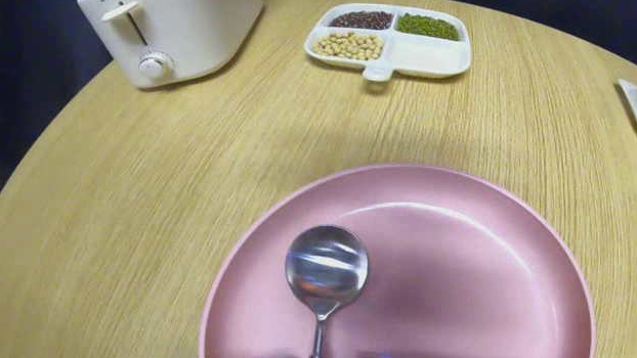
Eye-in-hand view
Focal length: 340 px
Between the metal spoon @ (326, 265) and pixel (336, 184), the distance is 5 centimeters.
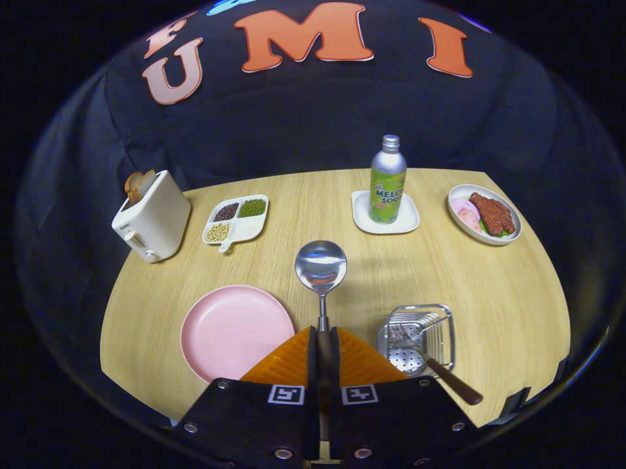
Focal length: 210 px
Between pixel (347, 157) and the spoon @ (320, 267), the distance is 56 centimeters.
